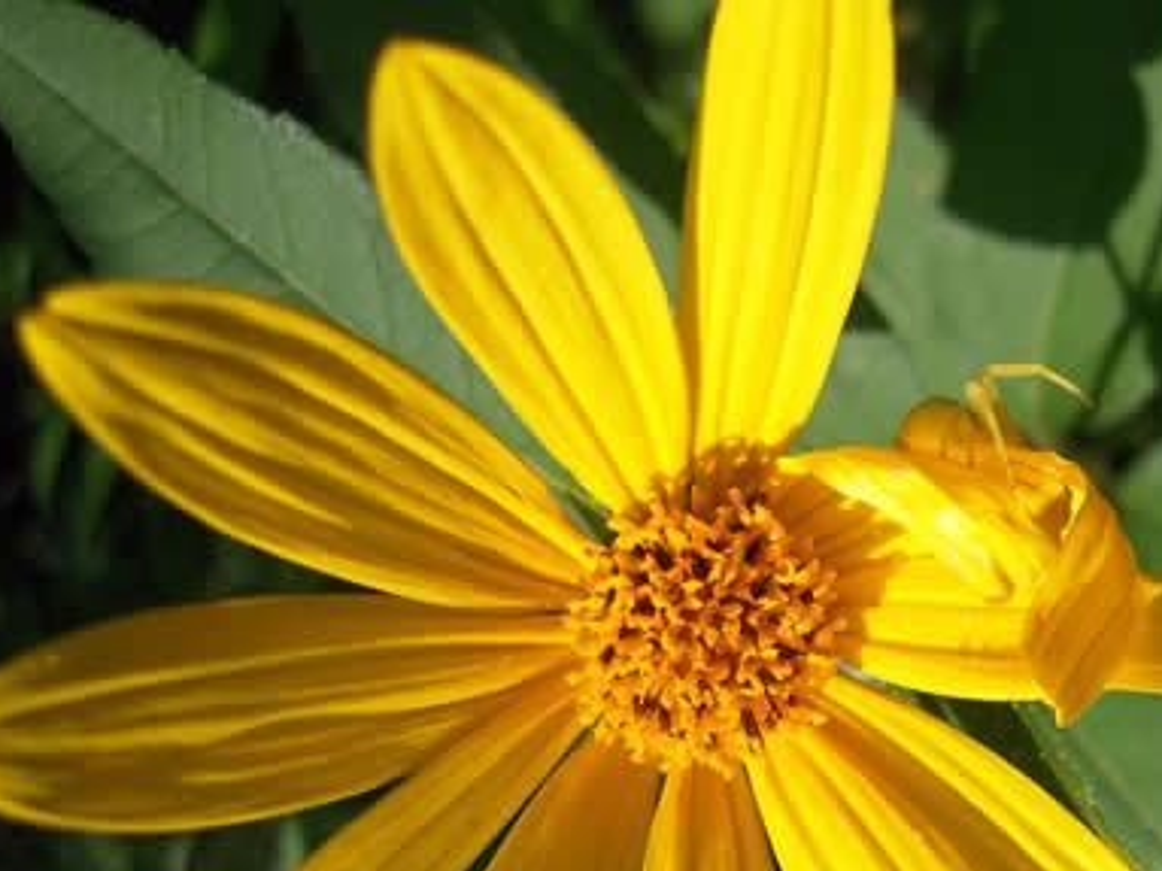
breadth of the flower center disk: 13 mm.
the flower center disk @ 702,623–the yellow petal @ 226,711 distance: 25 mm.
